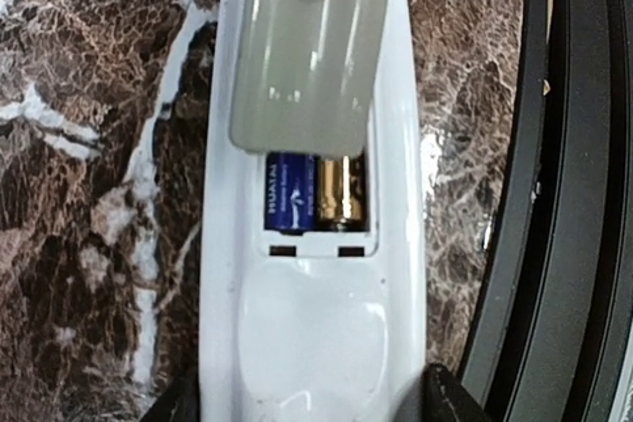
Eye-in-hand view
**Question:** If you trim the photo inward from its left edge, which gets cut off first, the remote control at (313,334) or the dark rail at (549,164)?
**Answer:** The remote control.

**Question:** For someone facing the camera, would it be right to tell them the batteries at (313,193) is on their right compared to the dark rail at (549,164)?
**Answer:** Yes.

